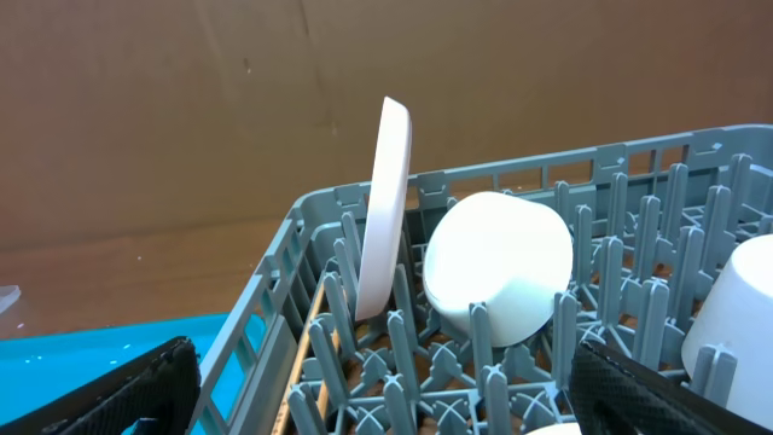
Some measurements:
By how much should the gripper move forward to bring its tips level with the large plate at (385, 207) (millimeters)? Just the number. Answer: 155
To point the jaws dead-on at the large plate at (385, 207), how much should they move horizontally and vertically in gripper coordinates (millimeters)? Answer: right 1, down 26
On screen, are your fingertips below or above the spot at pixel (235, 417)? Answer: Above
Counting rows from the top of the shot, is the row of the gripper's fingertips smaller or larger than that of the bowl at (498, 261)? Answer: Larger
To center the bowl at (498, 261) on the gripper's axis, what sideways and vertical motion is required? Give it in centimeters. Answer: right 7.6, down 6.5
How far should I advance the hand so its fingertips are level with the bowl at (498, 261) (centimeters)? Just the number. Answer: 15.4
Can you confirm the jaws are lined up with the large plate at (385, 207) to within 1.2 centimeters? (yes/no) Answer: No
